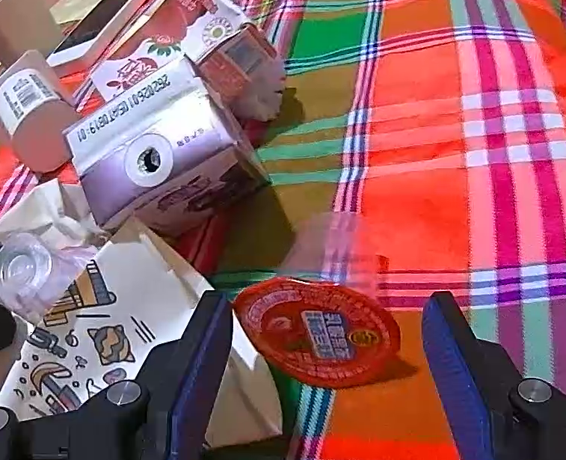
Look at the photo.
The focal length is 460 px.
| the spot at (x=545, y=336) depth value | 5 inches |
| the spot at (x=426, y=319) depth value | 4 inches |
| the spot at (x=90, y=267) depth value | 5 inches |
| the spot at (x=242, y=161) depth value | 6 inches |
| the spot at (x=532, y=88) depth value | 7 inches |
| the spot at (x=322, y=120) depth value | 8 inches |
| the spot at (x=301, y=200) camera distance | 7 inches |
